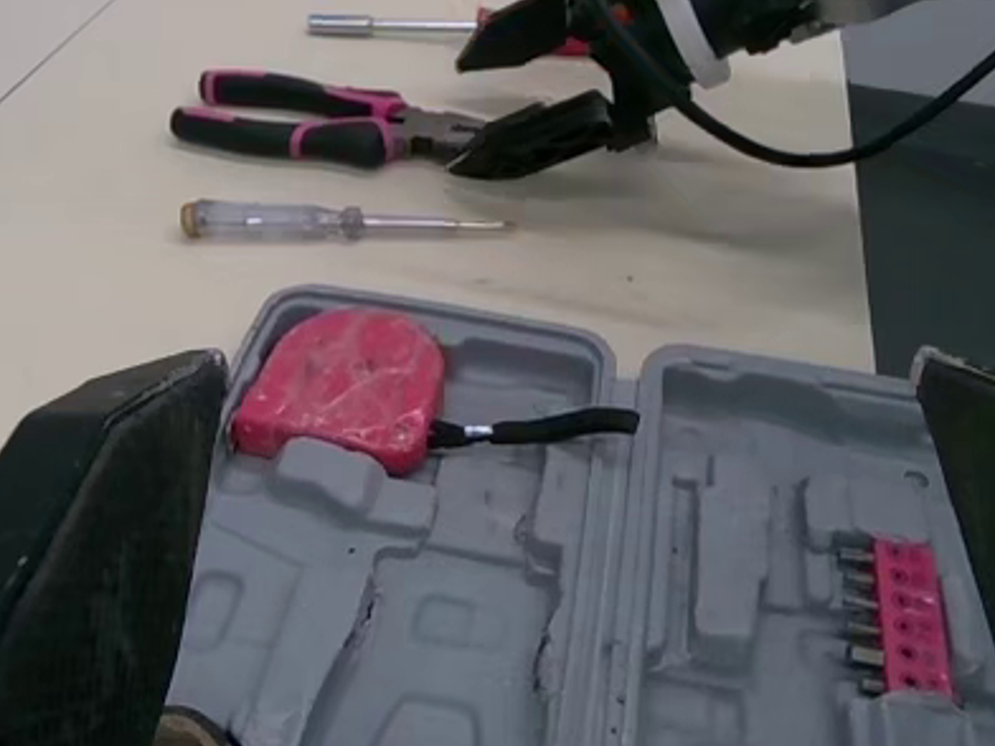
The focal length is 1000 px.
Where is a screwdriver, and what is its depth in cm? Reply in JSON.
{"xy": [206, 219], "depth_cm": 39.0}
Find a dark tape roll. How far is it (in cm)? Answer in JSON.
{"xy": [189, 729], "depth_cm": 23.2}
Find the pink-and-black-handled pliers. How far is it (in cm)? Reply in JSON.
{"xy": [369, 130], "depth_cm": 42.7}
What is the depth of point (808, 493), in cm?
28.9
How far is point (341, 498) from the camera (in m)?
0.28
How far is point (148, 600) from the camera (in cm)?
7.7
